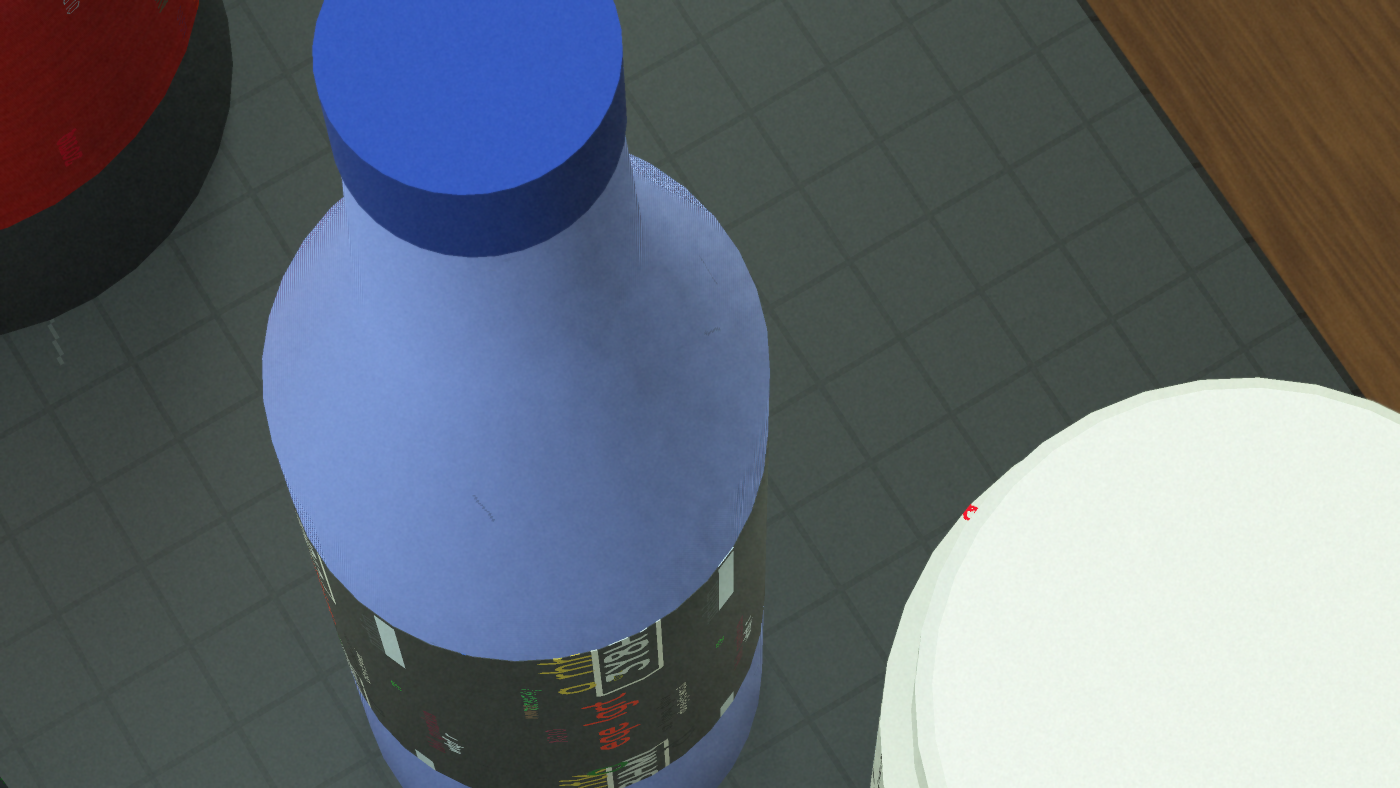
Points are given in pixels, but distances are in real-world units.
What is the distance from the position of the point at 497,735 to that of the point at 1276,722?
0.105 m

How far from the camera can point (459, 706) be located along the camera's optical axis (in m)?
0.524

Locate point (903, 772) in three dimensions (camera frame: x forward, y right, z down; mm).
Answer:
(507, 25, 47)

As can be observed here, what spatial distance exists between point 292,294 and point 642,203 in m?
0.048

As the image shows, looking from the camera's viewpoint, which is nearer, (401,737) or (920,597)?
(920,597)

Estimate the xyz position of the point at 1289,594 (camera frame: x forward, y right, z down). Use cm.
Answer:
(49.6, 7.1, 2.4)

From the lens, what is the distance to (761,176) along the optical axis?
64.0cm

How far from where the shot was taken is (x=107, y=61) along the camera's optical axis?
0.573 metres

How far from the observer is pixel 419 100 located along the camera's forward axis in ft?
1.294

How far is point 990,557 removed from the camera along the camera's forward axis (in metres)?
0.498

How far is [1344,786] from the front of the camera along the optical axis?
1.602 ft

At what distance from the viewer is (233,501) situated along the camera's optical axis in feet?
2.046

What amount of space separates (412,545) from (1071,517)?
8.4 cm

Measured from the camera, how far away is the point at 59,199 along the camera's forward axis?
1.955 ft

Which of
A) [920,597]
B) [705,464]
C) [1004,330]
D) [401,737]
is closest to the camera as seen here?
[705,464]

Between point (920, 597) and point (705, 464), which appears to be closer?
point (705, 464)

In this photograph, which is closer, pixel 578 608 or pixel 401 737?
pixel 578 608

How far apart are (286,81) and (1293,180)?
983 mm

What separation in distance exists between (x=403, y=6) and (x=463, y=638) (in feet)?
0.373

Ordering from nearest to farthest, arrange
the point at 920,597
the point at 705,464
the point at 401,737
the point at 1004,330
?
the point at 705,464 < the point at 920,597 < the point at 401,737 < the point at 1004,330

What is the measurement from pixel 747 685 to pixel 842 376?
0.220 ft

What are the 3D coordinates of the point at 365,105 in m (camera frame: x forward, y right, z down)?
(0.394, -0.032, -0.028)

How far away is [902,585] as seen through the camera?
0.619 m
